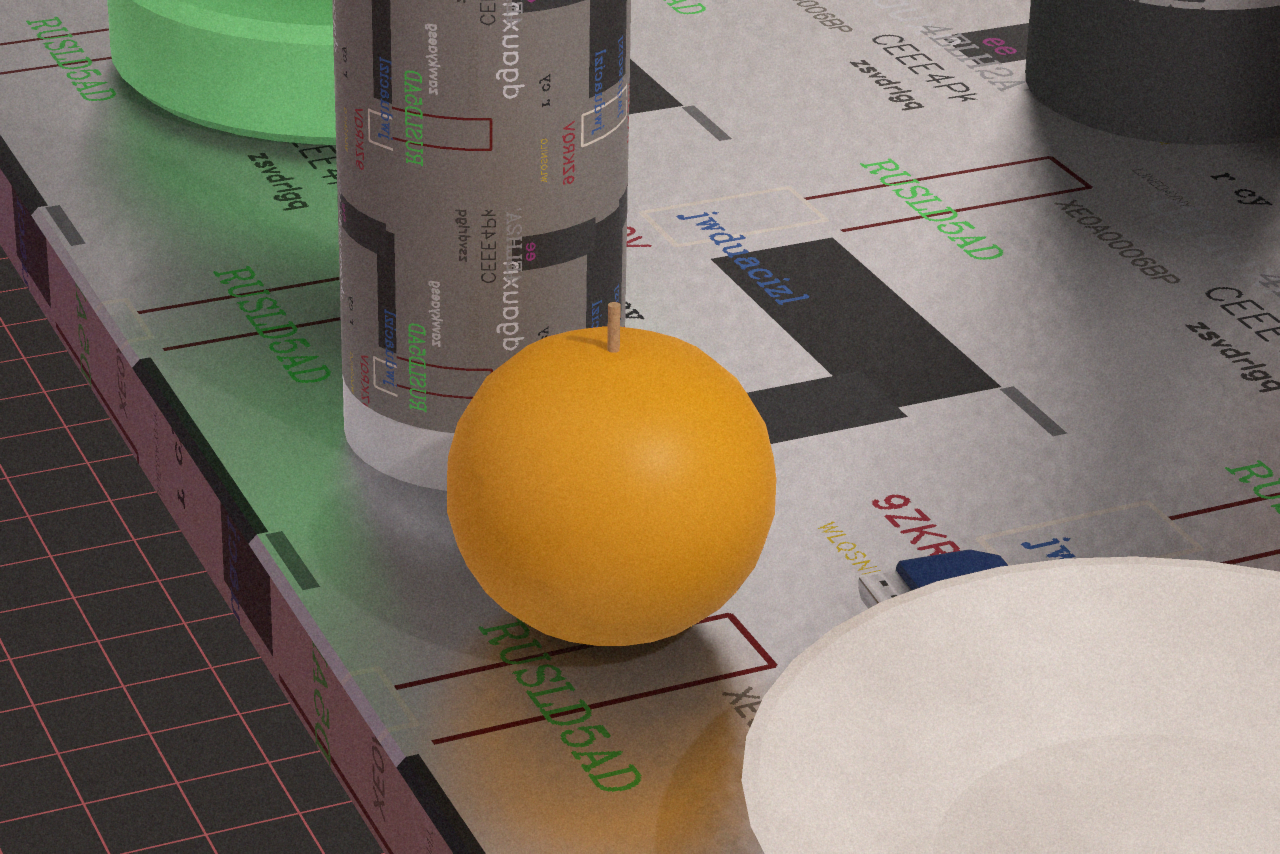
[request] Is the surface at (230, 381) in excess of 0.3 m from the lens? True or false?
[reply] True
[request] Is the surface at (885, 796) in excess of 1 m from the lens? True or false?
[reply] False
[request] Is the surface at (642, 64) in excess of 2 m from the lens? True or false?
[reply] False
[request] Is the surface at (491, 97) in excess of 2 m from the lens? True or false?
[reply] False
